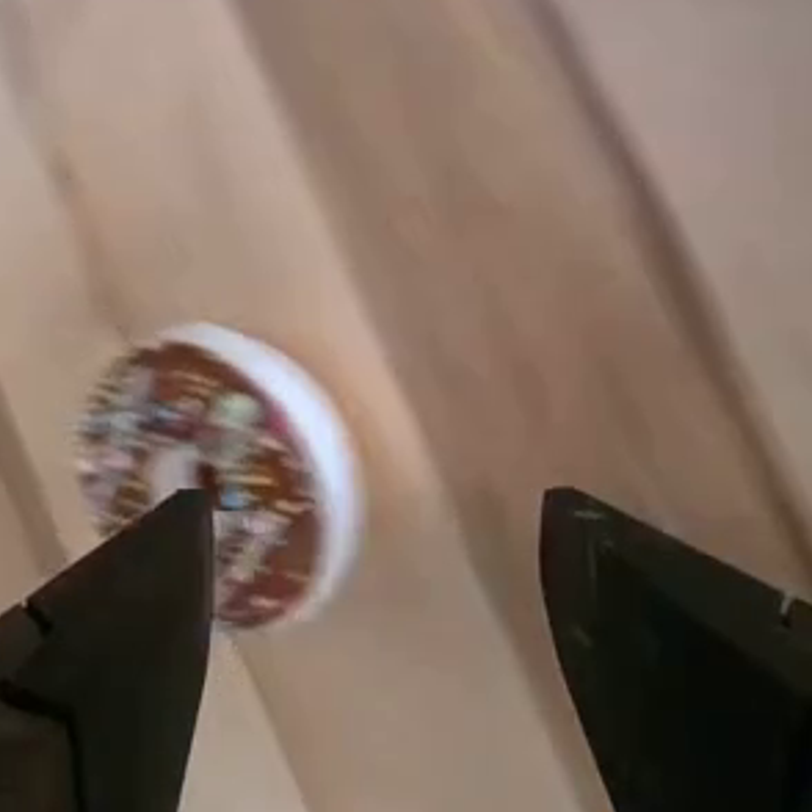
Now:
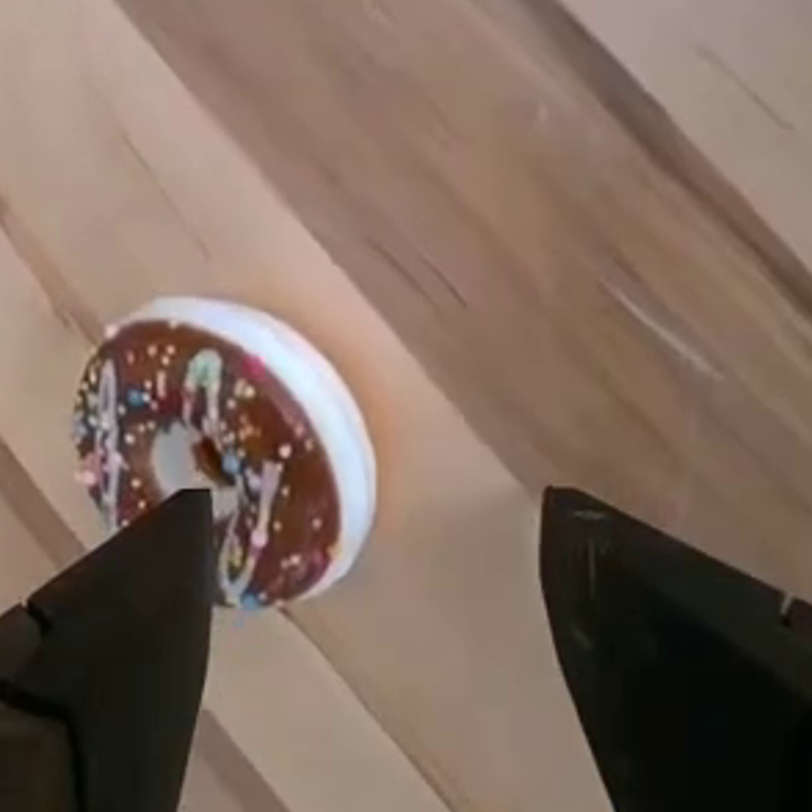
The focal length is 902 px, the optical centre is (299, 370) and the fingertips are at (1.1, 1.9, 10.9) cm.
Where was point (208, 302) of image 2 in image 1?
[246, 339]
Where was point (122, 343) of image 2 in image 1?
[158, 358]
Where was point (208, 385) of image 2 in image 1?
[233, 425]
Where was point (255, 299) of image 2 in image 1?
[289, 346]
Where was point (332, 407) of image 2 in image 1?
[335, 463]
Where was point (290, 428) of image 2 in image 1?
[298, 485]
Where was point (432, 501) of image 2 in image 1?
[394, 562]
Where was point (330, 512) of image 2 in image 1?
[309, 563]
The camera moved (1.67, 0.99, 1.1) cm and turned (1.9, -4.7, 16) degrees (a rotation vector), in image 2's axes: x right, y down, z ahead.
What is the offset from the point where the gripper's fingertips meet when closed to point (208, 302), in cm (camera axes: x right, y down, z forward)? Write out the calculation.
Same point in image 1: (246, 339)
Lens distortion: small
Corrected for the turn = (246, 339) rotated by (-1.9, 4.7, -16) degrees = (317, 374)
Disparity in x = 317 - 208 = 109 px
Pixels from centre = 317 - 299 = 18 px
Depth = (focal length * move right - pixels from centre * move ahead) / disparity = (902 * 1.67 - 18 * 1.1) / 109 = (1506.34 - 19.8) / 109 = 1486.54 / 109 = 13.6 cm
Right of the camera = (x - centre x) * depth / focal length = (208 - 299) * 13.6 / 902 = -1.4 cm
Down from the camera = (y - centre y) * depth / focal length = (302 - 370) * 13.6 / 902 = -1.0 cm
Offset = (right, down, depth) - fingertips = (-1.4, -1.0, 13.6) - (1.1, 1.9, 10.9) = (-2.5, -2.9, 2.7) cm
Between the fingers? no
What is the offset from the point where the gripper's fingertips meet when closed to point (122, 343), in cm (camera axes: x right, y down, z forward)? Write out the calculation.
Same point in image 1: (158, 358)
Lens distortion: small
Corrected for the turn = (158, 358) rotated by (-1.9, 4.7, -16) degrees = (238, 416)
Disparity in x = 238 - 122 = 116 px
Pixels from centre = 238 - 299 = -61 px
Depth = (focal length * move right - pixels from centre * move ahead) / disparity = (902 * 1.67 - (-61) * 1.1) / 116 = (1506.34 - (-67.1)) / 116 = 1573.44 / 116 = 13.6 cm
Right of the camera = (x - centre x) * depth / focal length = (122 - 299) * 13.6 / 902 = -2.7 cm
Down from the camera = (y - centre y) * depth / focal length = (343 - 370) * 13.6 / 902 = -0.4 cm
Offset = (right, down, depth) - fingertips = (-2.7, -0.4, 13.6) - (1.1, 1.9, 10.9) = (-3.8, -2.3, 2.7) cm
Between the fingers? no
